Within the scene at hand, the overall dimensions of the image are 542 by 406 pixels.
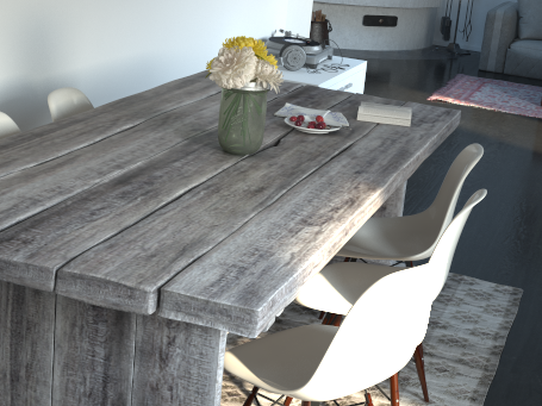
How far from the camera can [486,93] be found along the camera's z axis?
29.6 ft

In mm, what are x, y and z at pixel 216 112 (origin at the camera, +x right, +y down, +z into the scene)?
(-197, -329, 3840)

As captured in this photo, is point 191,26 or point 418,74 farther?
point 418,74

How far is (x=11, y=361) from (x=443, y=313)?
2.09 m

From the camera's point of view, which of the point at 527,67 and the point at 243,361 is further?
the point at 527,67

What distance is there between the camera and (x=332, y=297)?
10.7ft

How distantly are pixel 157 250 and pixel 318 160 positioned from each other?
102cm

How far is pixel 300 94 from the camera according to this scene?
4304mm

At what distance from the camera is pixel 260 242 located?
2566 mm

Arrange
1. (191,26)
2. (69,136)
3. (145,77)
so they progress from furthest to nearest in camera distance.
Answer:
(191,26)
(145,77)
(69,136)

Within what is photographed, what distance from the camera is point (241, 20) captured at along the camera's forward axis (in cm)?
633

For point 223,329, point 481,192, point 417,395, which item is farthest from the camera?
point 417,395

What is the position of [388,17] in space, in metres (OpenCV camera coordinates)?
(1.21, -1.90, 10.71)

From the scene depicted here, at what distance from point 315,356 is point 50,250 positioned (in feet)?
2.72

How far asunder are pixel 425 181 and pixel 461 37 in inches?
224

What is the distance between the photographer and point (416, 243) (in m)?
3.80

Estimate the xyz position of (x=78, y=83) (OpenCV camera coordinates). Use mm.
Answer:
(-836, -519, 4643)

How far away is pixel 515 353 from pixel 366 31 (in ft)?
23.3

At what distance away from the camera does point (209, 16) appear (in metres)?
5.86

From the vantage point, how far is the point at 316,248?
2.56 m

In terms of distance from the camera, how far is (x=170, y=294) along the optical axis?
2244mm

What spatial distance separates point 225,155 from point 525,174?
3.67 meters

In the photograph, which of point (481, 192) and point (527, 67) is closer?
point (481, 192)
